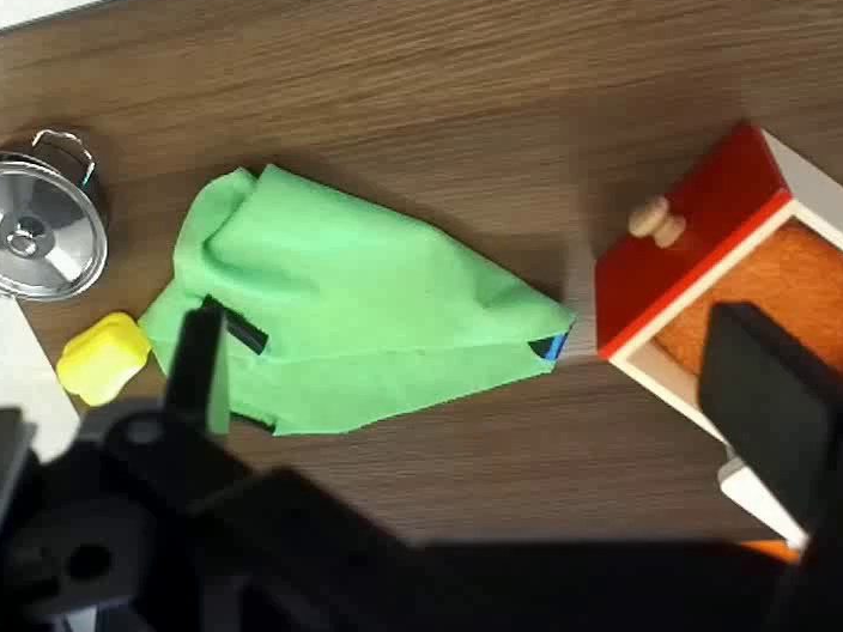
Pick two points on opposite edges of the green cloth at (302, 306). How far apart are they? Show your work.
Actual size ~ 21.0 cm
Opposite edges: (175, 251), (489, 387)
Size in pixels = sqrt((489 - 175)**2 + (387 - 251)**2) = 342 px
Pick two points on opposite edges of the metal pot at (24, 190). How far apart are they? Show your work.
Actual size ~ 9.9 cm
Opposite edges: (10, 148), (47, 300)
Size in pixels = sqrt((47 - 10)**2 + (300 - 148)**2) = 156 px
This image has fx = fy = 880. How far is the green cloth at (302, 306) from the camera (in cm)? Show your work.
Distance = focal length * actual size / size in pixels = 880 * 21.0 / 342 = 54.0 cm
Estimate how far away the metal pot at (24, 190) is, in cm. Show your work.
Distance = focal length * actual size / size in pixels = 880 * 9.9 / 156 = 55.8 cm
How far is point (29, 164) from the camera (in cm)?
50.6
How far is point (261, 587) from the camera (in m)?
0.087
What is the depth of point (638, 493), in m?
0.584
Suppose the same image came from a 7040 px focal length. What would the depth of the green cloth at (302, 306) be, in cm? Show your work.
Distance = focal length * actual size / size in pixels = 7040 * 21.0 / 342 = 432.3 cm
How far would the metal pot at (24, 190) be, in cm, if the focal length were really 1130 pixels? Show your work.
Distance = focal length * actual size / size in pixels = 1130 * 9.9 / 156 = 71.7 cm
